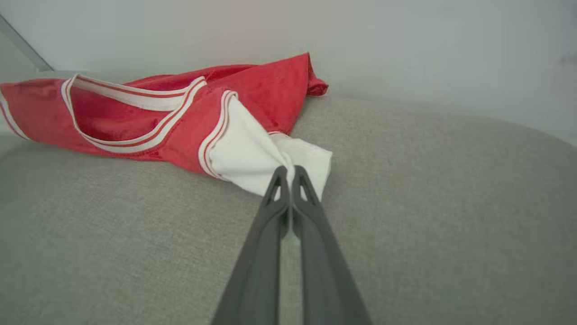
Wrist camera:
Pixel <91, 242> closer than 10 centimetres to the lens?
No.
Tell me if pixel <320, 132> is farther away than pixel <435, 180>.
Yes.
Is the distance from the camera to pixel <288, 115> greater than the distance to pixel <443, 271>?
Yes.
